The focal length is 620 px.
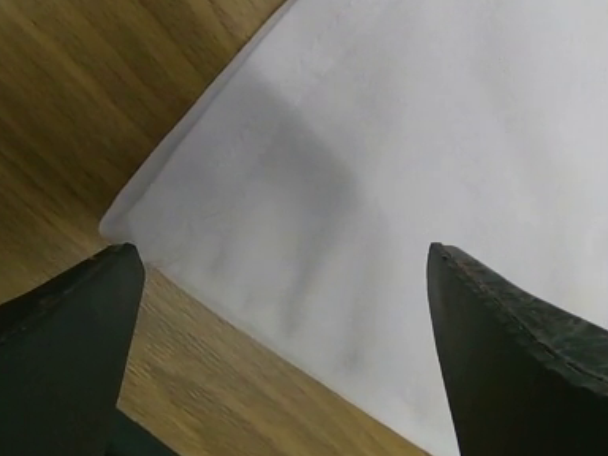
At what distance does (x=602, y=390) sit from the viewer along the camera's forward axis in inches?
2.59

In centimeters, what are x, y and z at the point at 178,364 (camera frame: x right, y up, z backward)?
(-3.8, -4.1, -18.9)

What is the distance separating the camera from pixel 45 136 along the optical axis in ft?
0.489

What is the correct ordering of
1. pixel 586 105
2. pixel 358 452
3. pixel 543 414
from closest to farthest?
pixel 543 414 → pixel 586 105 → pixel 358 452

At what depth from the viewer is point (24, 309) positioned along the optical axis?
0.104 metres

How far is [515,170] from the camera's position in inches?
7.47

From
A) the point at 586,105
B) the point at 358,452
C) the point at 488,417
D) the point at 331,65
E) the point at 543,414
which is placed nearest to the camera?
the point at 543,414

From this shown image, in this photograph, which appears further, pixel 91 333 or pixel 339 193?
pixel 339 193

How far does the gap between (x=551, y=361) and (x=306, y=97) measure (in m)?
0.100

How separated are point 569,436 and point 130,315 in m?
0.104

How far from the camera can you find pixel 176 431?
0.656 ft

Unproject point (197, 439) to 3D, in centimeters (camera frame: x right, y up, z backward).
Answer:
(-3.5, -6.8, -20.4)

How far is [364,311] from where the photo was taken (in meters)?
0.197

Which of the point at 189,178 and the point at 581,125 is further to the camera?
the point at 581,125

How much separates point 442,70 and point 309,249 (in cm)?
6.3

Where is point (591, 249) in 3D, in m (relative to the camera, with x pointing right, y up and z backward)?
(0.099, -0.007, -0.213)

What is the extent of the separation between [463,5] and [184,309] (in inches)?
4.51

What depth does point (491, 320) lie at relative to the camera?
0.102 metres

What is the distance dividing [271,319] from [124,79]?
0.082 meters

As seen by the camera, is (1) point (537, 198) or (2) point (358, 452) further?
(2) point (358, 452)

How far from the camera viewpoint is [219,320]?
7.30 inches

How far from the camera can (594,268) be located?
0.218 metres

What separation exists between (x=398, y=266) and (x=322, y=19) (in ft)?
0.262
